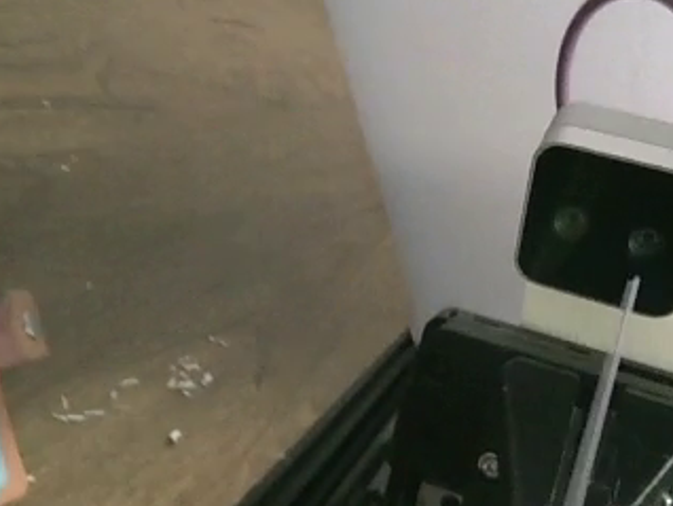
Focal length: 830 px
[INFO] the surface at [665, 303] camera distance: 0.195 meters.
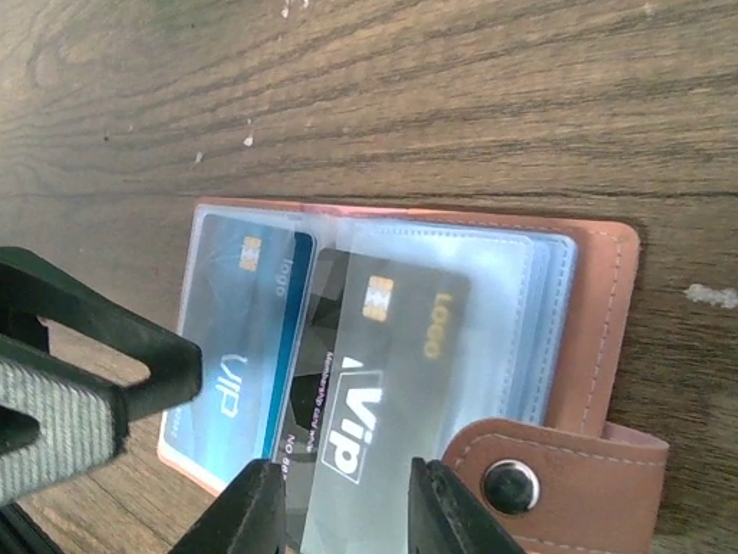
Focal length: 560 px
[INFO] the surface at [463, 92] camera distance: 0.152 meters.
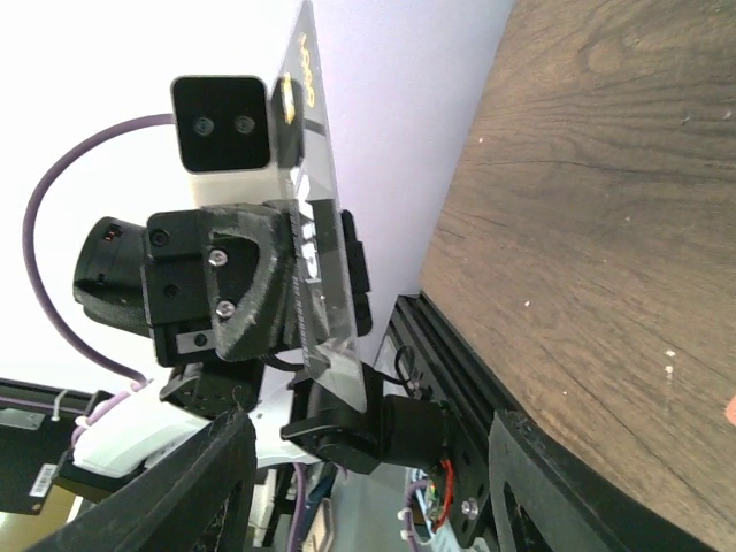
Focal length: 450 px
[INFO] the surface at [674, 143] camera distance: 0.262 meters.
